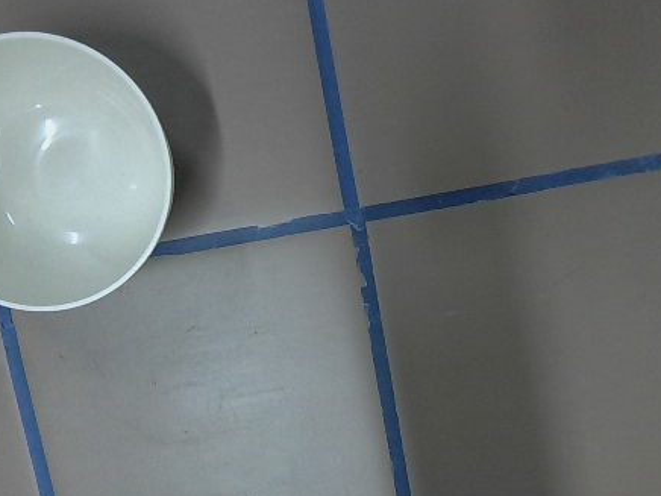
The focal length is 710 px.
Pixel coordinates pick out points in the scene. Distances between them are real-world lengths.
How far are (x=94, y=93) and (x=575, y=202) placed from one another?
29.7 centimetres

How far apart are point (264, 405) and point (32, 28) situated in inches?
10.97

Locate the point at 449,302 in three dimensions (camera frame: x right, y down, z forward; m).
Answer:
(0.078, 0.036, 0.459)

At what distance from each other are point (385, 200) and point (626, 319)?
17.7 cm

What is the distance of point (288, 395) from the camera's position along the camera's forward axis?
18.39 inches

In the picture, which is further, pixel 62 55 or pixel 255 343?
pixel 255 343

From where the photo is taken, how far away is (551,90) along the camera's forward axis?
1.450 feet

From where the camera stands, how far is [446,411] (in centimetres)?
46.8

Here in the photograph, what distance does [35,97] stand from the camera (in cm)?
42.0

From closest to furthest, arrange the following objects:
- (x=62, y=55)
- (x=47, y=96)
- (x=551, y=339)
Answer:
(x=62, y=55) → (x=47, y=96) → (x=551, y=339)

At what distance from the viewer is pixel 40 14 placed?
0.449 metres

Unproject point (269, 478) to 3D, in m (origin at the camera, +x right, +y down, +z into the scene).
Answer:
(-0.042, 0.156, 0.475)

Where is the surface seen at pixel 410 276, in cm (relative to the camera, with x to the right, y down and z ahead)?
(5.1, 1.9, 45.6)

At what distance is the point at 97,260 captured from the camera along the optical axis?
0.432 m

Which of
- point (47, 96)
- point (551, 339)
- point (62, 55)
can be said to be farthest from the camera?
point (551, 339)

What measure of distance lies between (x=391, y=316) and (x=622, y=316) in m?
0.152

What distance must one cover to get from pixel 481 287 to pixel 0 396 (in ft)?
1.063

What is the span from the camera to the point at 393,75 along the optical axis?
0.444 meters

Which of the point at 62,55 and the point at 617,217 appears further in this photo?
the point at 617,217

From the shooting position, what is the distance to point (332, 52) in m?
0.442

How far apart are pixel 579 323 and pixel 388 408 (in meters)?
0.138

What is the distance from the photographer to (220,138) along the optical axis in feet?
1.487

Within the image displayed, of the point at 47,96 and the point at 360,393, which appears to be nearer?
the point at 47,96
